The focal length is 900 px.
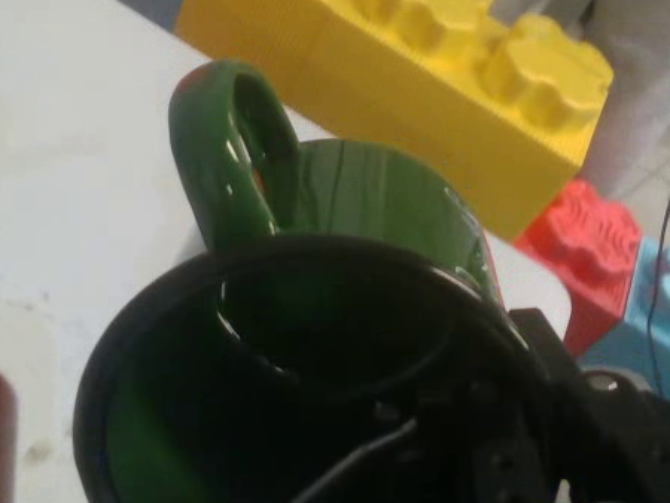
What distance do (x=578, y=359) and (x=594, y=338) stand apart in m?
0.04

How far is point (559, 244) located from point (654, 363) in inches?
7.00

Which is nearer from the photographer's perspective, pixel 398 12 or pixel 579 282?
pixel 398 12

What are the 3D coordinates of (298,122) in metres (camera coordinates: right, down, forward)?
(-0.026, -0.092, 0.641)

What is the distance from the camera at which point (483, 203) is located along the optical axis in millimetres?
986

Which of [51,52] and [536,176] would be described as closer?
[51,52]

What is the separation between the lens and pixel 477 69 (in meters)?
0.94

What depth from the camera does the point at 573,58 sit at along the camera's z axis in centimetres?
94.9

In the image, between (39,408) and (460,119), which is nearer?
(39,408)

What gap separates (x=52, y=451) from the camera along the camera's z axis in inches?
17.76

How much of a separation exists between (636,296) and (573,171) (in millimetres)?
229

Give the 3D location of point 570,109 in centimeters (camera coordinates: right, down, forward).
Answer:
(23.9, -14.4, 90.4)

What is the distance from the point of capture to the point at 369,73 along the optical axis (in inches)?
36.69

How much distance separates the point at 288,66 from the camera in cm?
96.5

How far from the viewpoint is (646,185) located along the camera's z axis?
6.243 feet

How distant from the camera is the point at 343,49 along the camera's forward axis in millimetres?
926

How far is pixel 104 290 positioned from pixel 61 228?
47 millimetres
